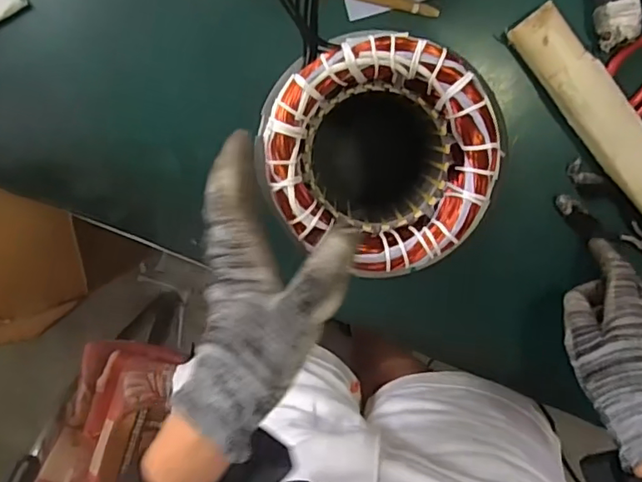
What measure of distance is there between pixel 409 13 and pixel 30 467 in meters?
0.68

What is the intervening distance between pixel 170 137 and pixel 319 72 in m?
0.24

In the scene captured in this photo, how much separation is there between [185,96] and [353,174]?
0.17m

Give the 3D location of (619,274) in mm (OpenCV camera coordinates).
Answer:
(238, 26, 442)

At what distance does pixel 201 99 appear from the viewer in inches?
19.50

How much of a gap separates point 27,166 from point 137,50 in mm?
139

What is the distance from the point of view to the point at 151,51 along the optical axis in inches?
18.86

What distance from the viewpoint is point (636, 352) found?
0.41 meters

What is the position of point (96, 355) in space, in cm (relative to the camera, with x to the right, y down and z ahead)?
(-30.0, 15.2, 76.1)

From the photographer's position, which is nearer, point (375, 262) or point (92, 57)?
point (375, 262)

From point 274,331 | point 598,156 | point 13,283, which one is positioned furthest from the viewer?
point 13,283

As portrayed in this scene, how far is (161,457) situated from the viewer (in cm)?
27.3

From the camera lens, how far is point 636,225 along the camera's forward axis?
1.570 feet

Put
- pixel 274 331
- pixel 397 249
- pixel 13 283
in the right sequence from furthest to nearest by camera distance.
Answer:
pixel 13 283 > pixel 397 249 > pixel 274 331

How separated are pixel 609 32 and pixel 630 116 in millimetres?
69

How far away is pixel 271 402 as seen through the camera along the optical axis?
282 mm

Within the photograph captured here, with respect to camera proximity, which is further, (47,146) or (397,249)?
(47,146)

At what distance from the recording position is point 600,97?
1.432ft

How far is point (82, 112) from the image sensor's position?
1.591 feet

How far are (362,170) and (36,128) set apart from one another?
0.28m

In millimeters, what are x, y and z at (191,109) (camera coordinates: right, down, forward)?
(-116, -118, 496)

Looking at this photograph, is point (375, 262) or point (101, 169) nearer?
point (375, 262)

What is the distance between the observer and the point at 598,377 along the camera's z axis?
1.363 feet
